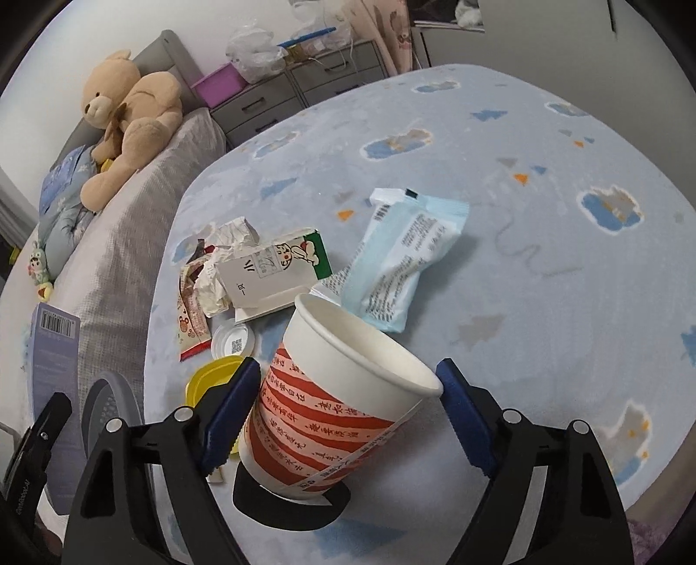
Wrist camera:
Seen from the camera, point (222, 379) lies at a depth of 18.7 centimeters.
The depth of point (363, 466) is 13.1 centimeters.
The depth of point (424, 290) is 17.4 centimeters.
Point (472, 258) appears at a camera distance of 17.3 centimeters.
Point (182, 383) appears at a camera distance of 20.5 centimeters.
The scene depth at point (412, 78) is 39.3 centimeters.
From the lens, point (357, 370) is about 7.6 centimeters away.
The distance separating point (357, 370) and point (182, 383) is roughly 21.4 centimeters.
